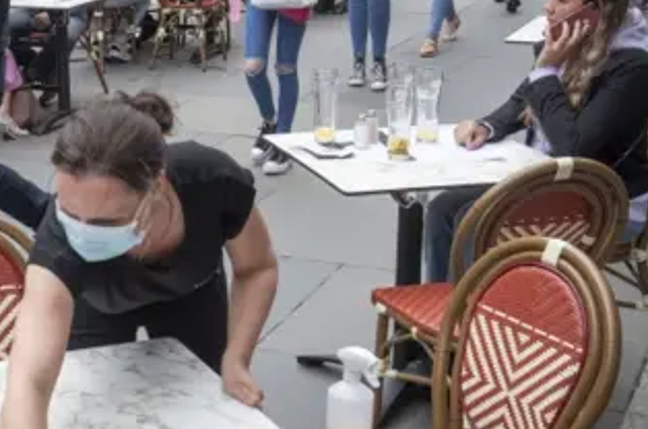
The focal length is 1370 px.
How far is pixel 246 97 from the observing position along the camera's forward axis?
30.2 feet

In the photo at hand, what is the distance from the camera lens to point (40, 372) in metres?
2.45

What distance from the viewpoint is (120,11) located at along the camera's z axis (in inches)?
401

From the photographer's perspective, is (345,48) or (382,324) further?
(345,48)

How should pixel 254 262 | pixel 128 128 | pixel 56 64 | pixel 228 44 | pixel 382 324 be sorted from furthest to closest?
pixel 228 44, pixel 56 64, pixel 382 324, pixel 254 262, pixel 128 128

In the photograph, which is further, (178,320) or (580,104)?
(580,104)

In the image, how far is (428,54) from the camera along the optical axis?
10282 millimetres

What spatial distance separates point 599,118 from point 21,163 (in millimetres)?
3963

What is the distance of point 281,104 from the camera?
7.31 meters

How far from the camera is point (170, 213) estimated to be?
281 cm

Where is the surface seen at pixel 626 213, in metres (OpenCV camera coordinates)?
(0.85, 0.00, 3.98)

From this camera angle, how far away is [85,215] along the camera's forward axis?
251 centimetres

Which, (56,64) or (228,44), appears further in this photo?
(228,44)

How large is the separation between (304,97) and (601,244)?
17.1 feet

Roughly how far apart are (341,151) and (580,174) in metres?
1.05

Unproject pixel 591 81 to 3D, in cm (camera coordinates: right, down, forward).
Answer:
(84, -42, 442)

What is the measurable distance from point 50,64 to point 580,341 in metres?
6.04

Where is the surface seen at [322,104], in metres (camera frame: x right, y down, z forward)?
(0.00, -0.42, 5.16)

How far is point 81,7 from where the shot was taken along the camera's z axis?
27.6 feet

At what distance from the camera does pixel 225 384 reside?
2.81 metres

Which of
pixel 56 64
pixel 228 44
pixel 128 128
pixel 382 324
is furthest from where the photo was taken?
pixel 228 44

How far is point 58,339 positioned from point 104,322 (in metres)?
0.56

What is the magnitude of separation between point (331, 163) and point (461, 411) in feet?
4.95
